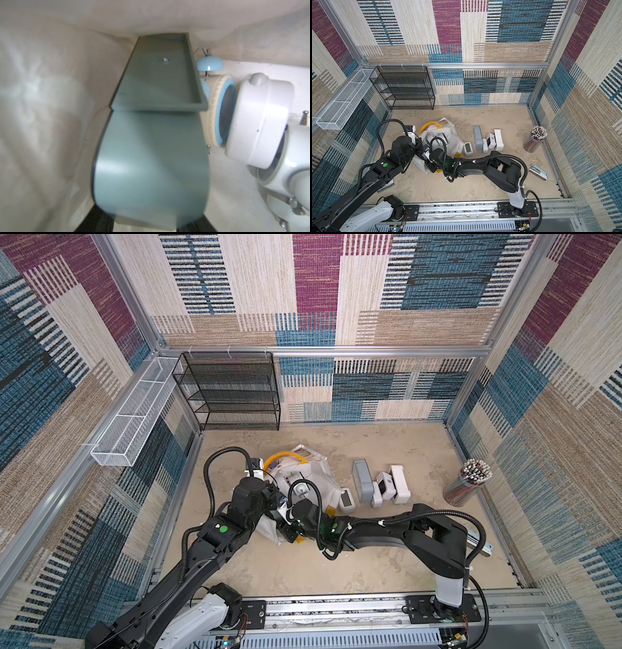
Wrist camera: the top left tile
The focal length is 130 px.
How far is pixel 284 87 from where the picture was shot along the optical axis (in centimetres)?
11.3

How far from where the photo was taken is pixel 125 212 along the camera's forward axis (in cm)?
5.2

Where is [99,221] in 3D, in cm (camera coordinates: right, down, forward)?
(-2.5, 4.4, 5.7)

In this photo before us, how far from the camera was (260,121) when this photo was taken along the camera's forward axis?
4.51 inches

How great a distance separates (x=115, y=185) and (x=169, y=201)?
2.1 centimetres

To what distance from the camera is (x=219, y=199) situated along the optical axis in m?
0.17

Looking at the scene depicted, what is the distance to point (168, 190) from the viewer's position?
48 millimetres

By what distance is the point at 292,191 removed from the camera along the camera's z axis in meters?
0.12

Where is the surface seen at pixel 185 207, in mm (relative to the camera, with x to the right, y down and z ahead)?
(11, 32, 50)

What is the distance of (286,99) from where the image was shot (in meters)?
0.11

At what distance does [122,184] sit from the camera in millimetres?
48

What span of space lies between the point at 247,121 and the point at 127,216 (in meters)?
0.12

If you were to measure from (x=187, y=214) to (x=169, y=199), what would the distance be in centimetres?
1.1

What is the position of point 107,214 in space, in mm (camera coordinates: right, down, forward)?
(-22, 44, 61)

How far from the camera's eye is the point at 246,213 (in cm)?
16.8
